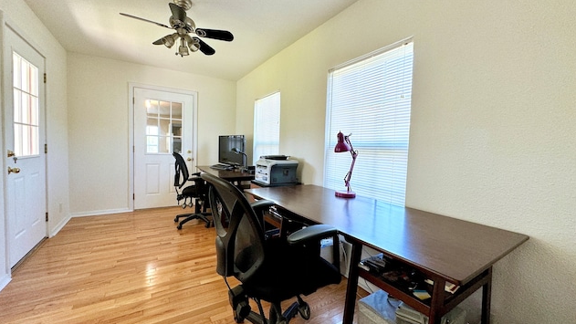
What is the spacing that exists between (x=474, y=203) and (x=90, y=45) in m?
4.52

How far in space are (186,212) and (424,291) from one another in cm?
381

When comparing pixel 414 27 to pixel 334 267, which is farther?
pixel 414 27

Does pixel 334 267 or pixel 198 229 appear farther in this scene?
pixel 198 229

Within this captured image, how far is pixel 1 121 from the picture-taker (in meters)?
1.83

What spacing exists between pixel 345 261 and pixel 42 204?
3.38m

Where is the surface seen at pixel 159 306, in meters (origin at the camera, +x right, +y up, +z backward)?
(-0.91, -1.03, -1.66)

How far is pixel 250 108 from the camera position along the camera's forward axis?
164 inches

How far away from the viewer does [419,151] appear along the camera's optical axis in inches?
63.8

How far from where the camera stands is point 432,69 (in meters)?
1.54

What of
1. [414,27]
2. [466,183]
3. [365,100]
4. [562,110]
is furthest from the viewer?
[365,100]

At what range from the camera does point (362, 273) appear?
118 centimetres

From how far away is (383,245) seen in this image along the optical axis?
981 mm

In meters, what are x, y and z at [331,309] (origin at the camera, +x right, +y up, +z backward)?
(0.31, -1.05, -1.65)

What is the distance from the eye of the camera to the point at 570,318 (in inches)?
41.2

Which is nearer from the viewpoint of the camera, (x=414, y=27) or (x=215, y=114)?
(x=414, y=27)

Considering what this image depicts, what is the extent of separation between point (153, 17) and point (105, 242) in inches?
100

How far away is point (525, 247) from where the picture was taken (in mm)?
1161

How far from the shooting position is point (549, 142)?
3.57 ft

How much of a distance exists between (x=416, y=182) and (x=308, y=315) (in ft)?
3.79

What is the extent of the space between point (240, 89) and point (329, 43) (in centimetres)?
258

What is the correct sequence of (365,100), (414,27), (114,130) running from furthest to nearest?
(114,130) > (365,100) > (414,27)

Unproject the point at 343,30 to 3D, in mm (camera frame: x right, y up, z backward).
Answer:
(528, 1246, -2209)
